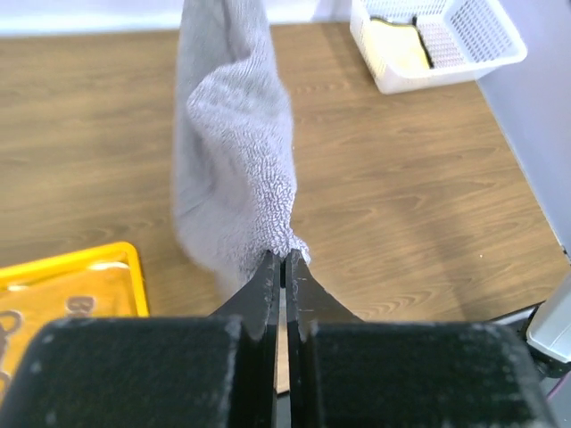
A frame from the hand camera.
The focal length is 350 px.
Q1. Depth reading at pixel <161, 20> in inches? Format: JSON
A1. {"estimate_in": 27.5}

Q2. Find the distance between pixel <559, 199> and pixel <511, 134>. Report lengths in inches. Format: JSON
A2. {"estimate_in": 7.2}

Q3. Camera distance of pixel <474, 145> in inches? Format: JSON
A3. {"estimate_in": 29.4}

